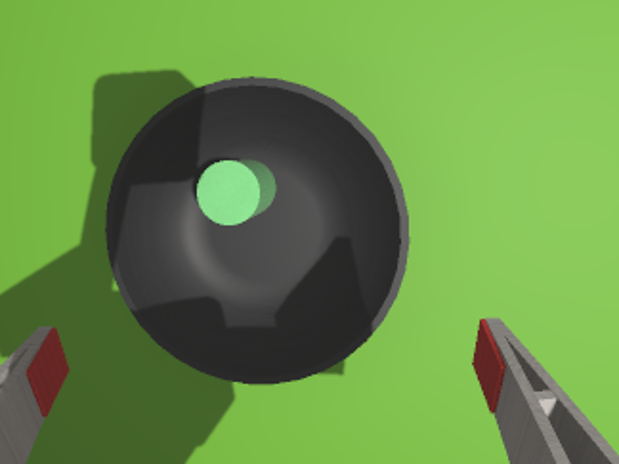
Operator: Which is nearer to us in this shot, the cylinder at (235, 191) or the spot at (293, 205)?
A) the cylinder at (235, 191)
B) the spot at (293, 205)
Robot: A
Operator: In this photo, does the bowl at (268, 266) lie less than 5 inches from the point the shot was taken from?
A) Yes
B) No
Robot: B
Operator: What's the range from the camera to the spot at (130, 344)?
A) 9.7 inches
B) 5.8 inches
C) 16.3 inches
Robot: A
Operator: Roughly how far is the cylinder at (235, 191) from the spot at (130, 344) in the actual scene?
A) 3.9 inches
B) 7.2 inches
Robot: A
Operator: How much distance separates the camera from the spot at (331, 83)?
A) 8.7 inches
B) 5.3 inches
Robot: A
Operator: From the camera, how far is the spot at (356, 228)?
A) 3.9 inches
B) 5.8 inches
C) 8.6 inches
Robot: C
